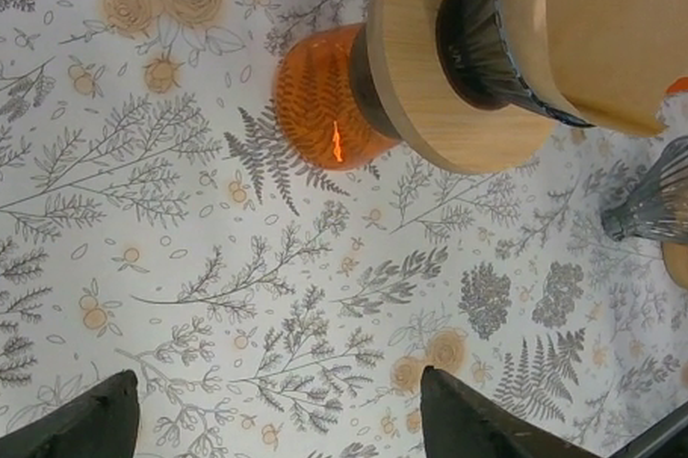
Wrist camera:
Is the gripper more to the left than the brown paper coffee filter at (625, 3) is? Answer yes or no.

Yes.

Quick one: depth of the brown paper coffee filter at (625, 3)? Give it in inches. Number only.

9.2

